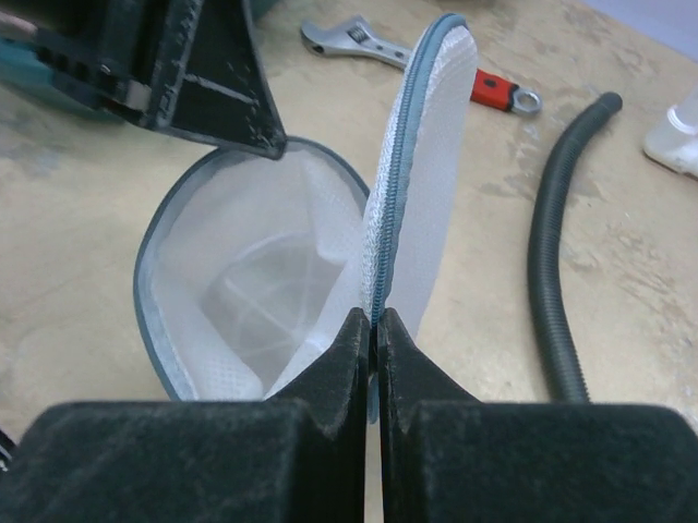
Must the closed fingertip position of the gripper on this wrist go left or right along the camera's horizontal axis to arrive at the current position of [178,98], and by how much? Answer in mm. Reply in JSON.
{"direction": "left", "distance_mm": 75}

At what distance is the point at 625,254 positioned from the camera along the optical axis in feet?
1.293

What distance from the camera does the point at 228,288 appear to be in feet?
0.897

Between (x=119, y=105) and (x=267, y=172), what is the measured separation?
87mm

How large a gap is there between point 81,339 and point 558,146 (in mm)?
411

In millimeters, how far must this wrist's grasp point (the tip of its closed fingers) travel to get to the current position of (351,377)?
59

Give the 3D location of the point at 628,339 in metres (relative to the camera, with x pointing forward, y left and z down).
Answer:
(0.357, -0.221, 0.061)

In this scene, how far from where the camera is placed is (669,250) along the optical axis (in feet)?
1.312

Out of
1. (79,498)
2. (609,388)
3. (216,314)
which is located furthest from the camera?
(609,388)

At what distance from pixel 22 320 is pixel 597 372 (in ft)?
1.360

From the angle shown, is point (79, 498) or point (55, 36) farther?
point (55, 36)

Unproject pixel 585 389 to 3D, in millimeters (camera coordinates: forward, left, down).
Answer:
(315, -164, 89)

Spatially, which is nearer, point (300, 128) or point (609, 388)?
point (609, 388)

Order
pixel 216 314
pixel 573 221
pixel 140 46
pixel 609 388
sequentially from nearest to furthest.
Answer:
pixel 140 46, pixel 216 314, pixel 609 388, pixel 573 221

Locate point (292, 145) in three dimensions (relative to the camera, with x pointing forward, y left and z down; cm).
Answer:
(26.3, 3.0, -6.4)

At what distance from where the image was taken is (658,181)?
1.431 feet

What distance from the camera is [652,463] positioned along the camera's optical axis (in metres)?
0.030

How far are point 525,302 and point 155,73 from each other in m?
0.300

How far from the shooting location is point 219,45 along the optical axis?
20.1cm

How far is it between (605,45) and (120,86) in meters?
0.551

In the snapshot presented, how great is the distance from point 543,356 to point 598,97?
0.285m

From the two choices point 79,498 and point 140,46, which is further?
point 140,46

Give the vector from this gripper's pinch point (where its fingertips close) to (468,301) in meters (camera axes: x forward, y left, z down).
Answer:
(0.215, -0.086, 0.013)

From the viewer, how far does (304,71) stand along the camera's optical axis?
47.0 centimetres

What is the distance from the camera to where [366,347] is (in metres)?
0.115

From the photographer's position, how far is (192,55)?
0.628 feet

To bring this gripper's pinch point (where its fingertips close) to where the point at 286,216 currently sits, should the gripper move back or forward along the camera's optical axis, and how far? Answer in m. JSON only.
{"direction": "forward", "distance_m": 0.127}
